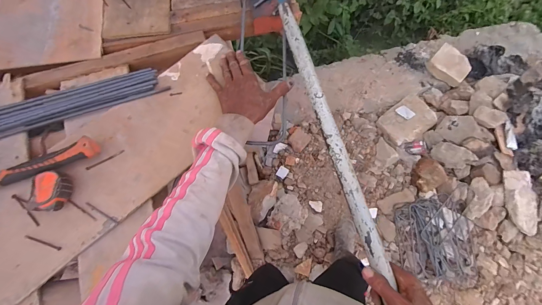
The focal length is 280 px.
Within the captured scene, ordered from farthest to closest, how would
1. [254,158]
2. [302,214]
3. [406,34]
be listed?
[406,34], [254,158], [302,214]

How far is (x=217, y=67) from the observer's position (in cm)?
57.5

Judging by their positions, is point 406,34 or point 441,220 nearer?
point 441,220

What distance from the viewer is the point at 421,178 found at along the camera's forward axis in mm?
1409

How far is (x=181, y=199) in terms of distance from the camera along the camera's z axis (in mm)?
407

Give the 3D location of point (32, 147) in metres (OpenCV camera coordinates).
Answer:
(-0.481, -0.010, 0.559)

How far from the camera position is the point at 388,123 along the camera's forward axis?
151.1cm

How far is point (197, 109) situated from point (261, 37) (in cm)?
145.1

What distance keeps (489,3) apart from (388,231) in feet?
5.702

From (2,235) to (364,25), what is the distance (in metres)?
2.332

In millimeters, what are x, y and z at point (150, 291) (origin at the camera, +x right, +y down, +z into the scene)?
(-132, 152, 304)

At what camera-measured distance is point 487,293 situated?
1.321m

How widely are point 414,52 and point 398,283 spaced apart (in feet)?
5.332

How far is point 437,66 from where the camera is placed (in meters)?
1.530

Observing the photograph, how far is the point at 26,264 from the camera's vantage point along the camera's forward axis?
1.609 feet

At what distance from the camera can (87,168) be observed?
1.735 ft

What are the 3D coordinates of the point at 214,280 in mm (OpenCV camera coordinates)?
(-266, 606, 1310)

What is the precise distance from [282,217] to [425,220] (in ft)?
2.335

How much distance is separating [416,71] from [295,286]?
1.560 metres

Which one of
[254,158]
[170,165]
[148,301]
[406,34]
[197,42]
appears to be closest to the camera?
[148,301]

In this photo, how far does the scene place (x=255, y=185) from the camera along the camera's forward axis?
57.79 inches

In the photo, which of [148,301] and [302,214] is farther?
[302,214]

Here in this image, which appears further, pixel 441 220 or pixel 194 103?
pixel 441 220
